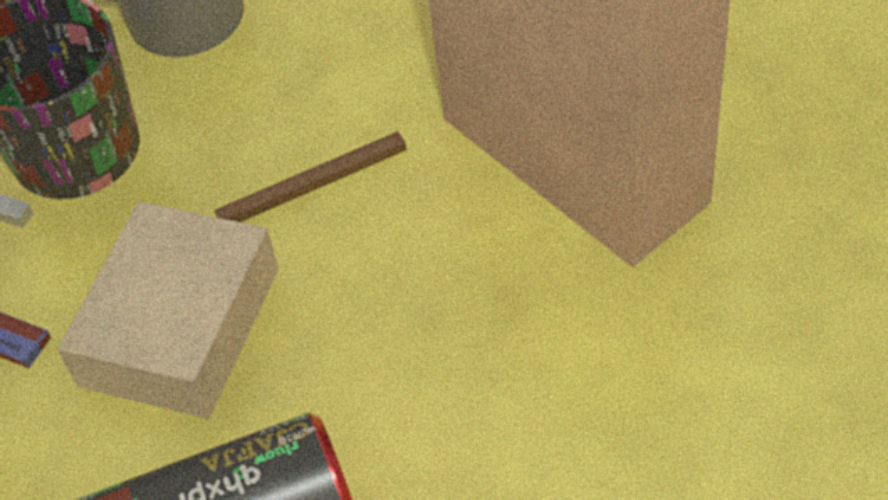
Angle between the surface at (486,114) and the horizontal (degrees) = 90
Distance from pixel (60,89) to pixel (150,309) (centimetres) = 19.2
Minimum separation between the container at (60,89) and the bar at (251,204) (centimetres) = 6.5
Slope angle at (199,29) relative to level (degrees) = 88
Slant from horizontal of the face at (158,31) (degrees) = 88
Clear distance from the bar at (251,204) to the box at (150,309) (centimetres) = 1.7
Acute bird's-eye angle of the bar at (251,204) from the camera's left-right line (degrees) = 26
